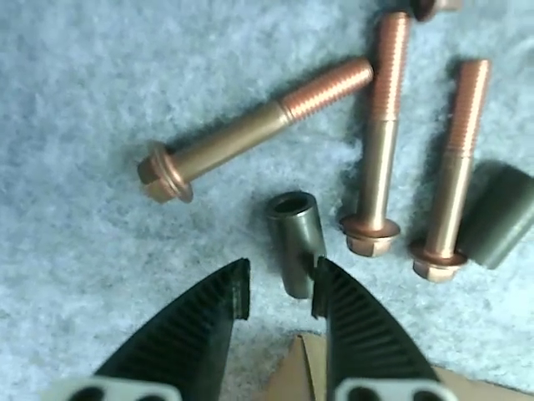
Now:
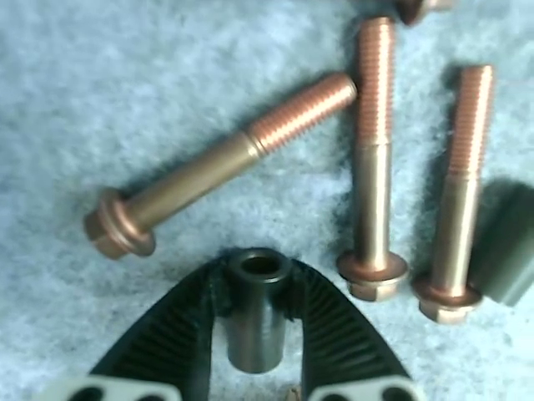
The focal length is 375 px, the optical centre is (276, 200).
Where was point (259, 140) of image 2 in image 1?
[290, 110]
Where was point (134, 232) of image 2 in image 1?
[179, 181]
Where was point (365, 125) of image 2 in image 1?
[377, 103]
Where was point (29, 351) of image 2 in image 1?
[73, 285]
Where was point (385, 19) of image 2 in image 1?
[403, 14]
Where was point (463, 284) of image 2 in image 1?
[452, 248]
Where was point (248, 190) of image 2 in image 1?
[275, 153]
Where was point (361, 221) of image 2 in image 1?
[369, 187]
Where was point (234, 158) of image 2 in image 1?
[268, 123]
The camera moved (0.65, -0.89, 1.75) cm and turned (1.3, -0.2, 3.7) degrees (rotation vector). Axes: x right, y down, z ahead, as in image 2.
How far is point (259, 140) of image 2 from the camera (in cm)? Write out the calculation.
In image 1: (290, 110)
Lens distortion: small
With the camera's turn undone = (290, 110) rotated by (-1.3, 0.2, -3.7) degrees = (286, 118)
Parallax in x = 286 - 259 = 27 px
Pixels from centre = 286 - 276 = 10 px
Depth = (focal length * move right - pixels from centre * move ahead) / parallax = (375 * 0.65 - 10 * 1.75) / 27 = (243.75 - 17.5) / 27 = 226.25 / 27 = 8.4 cm
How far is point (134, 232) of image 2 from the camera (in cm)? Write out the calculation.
In image 1: (179, 181)
Lens distortion: small
With the camera's turn undone = (179, 181) rotated by (-1.3, 0.2, -3.7) degrees = (180, 196)
Parallax in x = 180 - 134 = 46 px
Pixels from centre = 180 - 276 = -96 px
Depth = (focal length * move right - pixels from centre * move ahead) / parallax = (375 * 0.65 - (-96) * 1.75) / 46 = (243.75 - (-168)) / 46 = 411.75 / 46 = 9.0 cm
